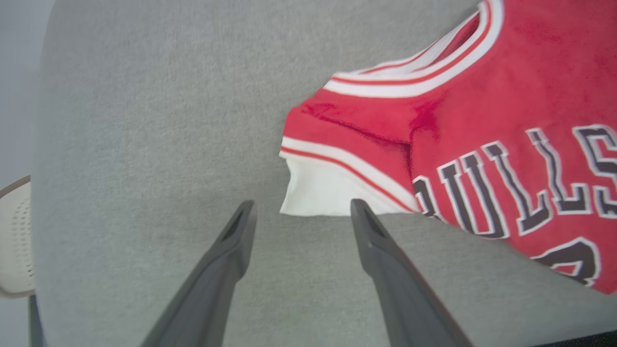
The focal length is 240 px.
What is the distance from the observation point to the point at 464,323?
0.624 feet

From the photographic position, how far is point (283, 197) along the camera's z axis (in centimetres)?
20.3

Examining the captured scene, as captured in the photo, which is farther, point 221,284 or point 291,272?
point 291,272

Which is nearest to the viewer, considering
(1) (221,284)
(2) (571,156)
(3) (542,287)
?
(1) (221,284)

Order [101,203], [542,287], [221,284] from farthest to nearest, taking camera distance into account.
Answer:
1. [101,203]
2. [542,287]
3. [221,284]

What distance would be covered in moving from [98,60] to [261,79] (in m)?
0.21

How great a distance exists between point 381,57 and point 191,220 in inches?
8.85

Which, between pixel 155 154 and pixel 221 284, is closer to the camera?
pixel 221 284

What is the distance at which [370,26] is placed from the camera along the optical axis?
0.21m

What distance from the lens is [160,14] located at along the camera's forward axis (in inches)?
9.87

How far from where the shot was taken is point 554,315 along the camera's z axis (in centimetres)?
18.4

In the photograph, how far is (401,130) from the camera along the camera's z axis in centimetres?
16.6

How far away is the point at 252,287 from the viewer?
0.668 ft

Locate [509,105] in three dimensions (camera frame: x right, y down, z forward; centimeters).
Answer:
(13.6, -5.3, 15.7)

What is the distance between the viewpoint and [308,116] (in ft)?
0.57

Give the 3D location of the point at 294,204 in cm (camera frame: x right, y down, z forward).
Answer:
(-1.4, 1.8, 19.9)

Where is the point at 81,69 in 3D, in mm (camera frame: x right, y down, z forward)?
(-270, -133, 258)

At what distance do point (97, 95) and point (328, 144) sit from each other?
26.9cm

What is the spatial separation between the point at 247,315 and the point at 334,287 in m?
0.08

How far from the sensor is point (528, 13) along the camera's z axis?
163 mm

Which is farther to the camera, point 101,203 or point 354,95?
point 101,203

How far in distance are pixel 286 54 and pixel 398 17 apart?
0.11m

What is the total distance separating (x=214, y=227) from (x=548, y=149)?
0.26 meters
